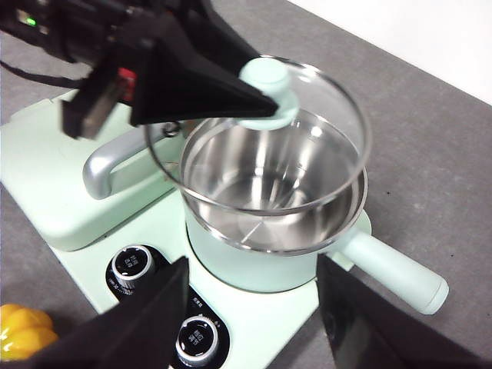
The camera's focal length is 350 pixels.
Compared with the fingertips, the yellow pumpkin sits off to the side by 7.2 in to the left.
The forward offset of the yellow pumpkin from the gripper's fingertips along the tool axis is 4.6 in.
